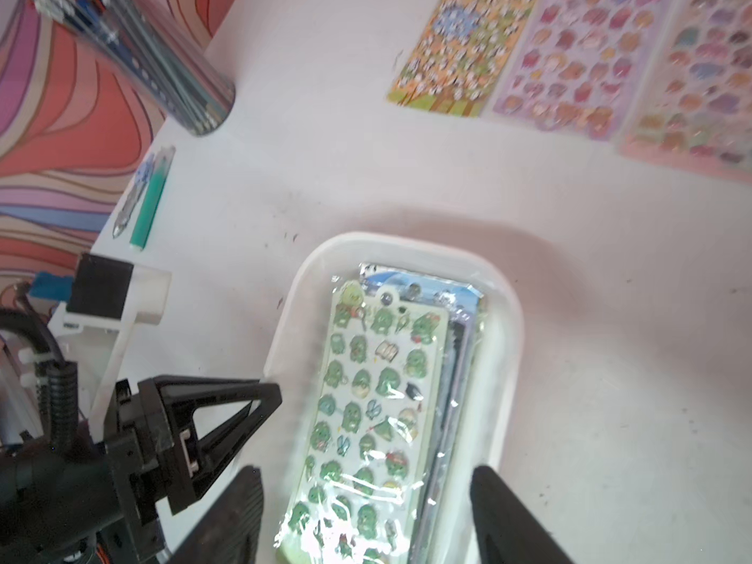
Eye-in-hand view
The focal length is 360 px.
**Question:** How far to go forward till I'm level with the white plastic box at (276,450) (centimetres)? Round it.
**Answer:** 13 centimeters

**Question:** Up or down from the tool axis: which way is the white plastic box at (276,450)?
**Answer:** down

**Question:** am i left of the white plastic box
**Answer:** no

